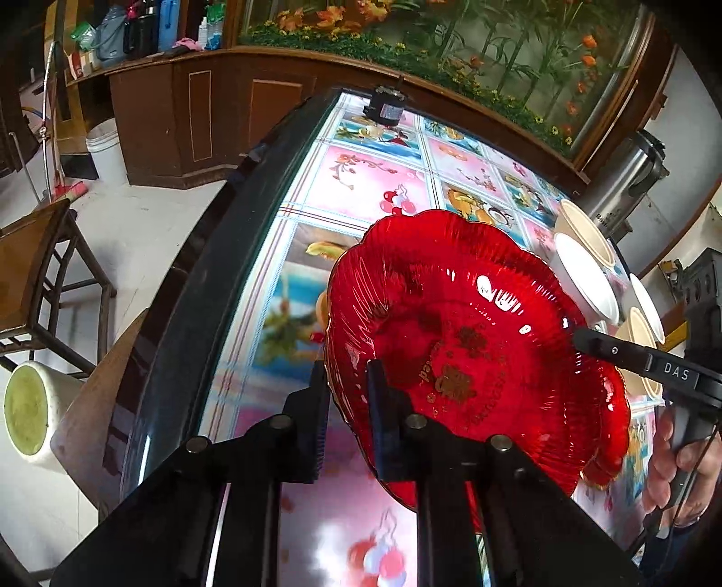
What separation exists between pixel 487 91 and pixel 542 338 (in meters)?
1.28

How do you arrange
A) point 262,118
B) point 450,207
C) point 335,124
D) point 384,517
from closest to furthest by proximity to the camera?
point 384,517, point 450,207, point 335,124, point 262,118

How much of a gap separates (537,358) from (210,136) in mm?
1474

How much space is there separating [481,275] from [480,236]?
0.03 m

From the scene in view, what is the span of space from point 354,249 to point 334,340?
5.9 centimetres

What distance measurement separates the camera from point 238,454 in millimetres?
63

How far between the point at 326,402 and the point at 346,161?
0.893 feet

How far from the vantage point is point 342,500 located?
4.77 inches

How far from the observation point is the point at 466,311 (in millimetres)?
196

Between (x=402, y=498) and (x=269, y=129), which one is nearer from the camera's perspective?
(x=402, y=498)

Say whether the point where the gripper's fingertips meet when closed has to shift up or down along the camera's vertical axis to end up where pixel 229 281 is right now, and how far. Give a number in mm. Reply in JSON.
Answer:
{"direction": "up", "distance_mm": 45}

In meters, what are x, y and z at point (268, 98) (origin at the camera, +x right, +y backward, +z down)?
(-0.349, -0.970, -0.875)

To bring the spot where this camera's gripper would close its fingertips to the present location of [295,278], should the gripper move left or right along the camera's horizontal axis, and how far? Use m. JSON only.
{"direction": "left", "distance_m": 0.036}

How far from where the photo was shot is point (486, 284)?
202 millimetres

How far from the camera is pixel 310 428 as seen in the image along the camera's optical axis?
0.256 ft

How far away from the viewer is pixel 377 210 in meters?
0.25

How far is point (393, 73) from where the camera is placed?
0.85 metres

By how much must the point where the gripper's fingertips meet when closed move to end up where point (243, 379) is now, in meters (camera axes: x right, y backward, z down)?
(-0.059, -0.016, 0.013)

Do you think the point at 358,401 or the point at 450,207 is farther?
the point at 450,207

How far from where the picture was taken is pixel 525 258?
19.1 centimetres

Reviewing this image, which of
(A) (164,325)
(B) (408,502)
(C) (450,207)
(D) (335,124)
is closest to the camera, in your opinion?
(B) (408,502)

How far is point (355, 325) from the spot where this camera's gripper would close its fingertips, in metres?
0.04

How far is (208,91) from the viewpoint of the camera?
0.88m

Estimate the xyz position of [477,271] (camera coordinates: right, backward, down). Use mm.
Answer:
(102, -201, -19)

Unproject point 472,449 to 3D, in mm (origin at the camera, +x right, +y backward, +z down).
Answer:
(38, -69, 47)

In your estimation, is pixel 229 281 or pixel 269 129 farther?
pixel 269 129

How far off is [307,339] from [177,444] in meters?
0.10
